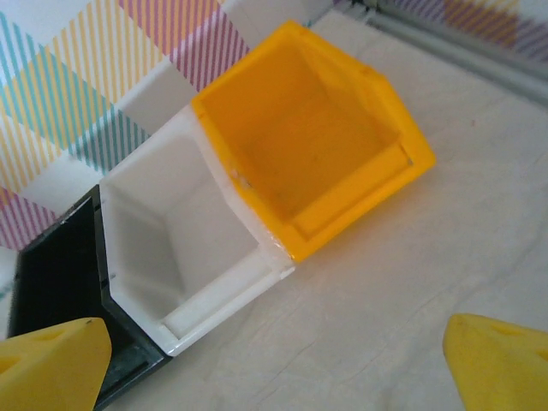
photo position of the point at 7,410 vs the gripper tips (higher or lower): lower
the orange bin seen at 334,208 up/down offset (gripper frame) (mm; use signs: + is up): -31
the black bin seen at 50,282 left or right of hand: left
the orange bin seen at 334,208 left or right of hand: right
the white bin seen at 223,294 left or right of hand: left
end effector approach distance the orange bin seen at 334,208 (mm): 141
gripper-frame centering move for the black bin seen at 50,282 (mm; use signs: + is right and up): -210, -132
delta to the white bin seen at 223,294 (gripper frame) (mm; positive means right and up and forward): -36, -93, 123
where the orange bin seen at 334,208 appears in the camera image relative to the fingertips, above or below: above
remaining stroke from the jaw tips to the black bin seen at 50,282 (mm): 183
